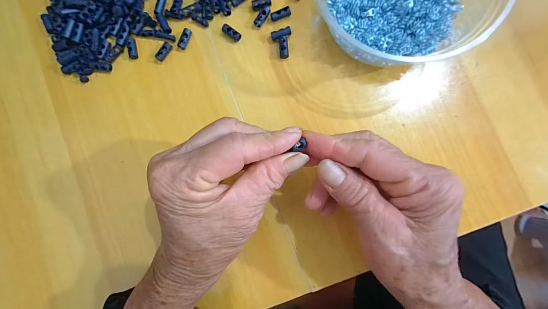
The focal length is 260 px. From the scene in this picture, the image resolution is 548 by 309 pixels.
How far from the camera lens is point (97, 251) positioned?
23.3 cm

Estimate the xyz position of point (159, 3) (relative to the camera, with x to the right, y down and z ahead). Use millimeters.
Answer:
(-109, -143, 245)

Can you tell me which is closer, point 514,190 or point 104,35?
point 514,190

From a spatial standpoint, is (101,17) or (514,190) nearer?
(514,190)

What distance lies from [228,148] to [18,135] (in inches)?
9.62

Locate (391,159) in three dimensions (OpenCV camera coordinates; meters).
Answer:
(0.067, 0.003, 0.149)

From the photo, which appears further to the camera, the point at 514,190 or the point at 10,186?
the point at 10,186

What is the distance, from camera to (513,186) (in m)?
0.220

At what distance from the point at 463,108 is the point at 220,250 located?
0.761ft

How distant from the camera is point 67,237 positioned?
0.234m

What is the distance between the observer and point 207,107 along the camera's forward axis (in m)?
0.238

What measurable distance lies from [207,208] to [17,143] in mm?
236

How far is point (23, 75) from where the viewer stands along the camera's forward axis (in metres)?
0.250

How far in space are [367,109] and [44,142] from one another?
30.3 cm

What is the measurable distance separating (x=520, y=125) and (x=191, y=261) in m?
0.284

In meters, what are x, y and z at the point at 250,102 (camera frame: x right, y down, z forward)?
(-0.021, -0.047, 0.236)

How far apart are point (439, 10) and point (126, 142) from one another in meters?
0.291

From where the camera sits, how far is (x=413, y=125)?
0.745ft

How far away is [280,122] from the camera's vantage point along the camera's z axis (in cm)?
23.4

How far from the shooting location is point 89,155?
24.0 centimetres

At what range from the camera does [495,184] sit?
221mm
